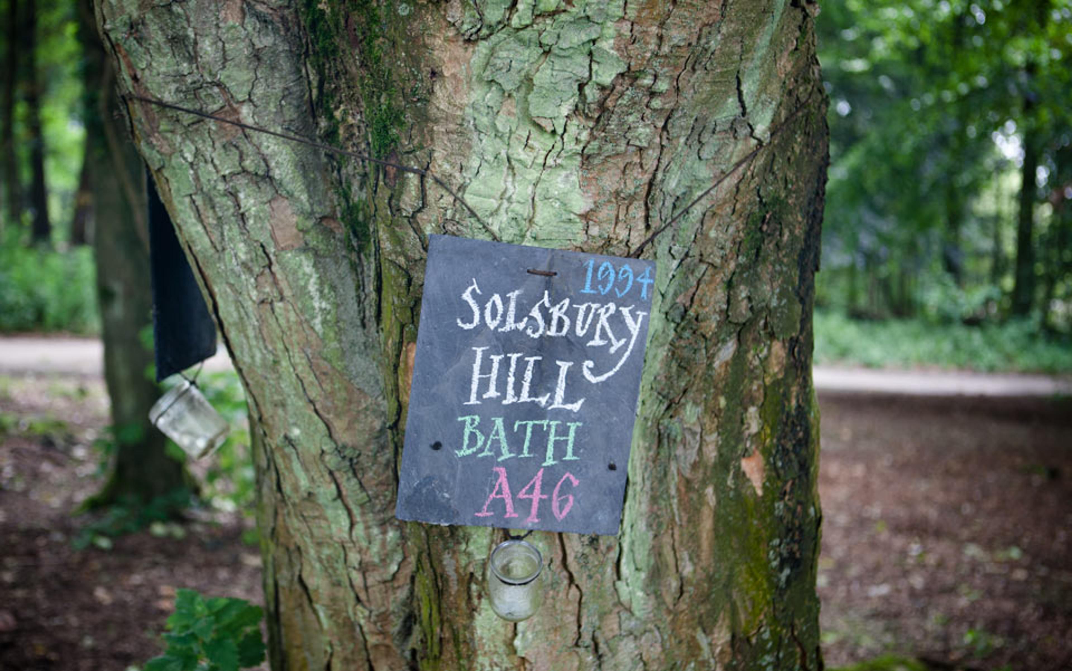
**Question:** How far does the glass jar at (x=515, y=580) lie from the point of view of this shot in inches? Just the number.
**Answer:** 42.4

**Question:** 89 inches: is pixel (x=703, y=254) farther than that from the camera? Answer yes or no.
**Answer:** no

**Question:** distance camera the slate chalkboard sign
Report lengths in inches. Just the number.
**Answer:** 42.4

**Question:** Tell me if pixel (x=511, y=235) is beyond 71 inches from the camera. Answer yes or no.
**Answer:** no

**Question:** Find the distance between pixel (x=724, y=492) and the camera. Report lengths in inches. Just the number.
**Answer:** 46.2

**Question:** What's the camera depth reading for pixel (x=568, y=306) in inches? Just the number.
**Answer:** 42.3

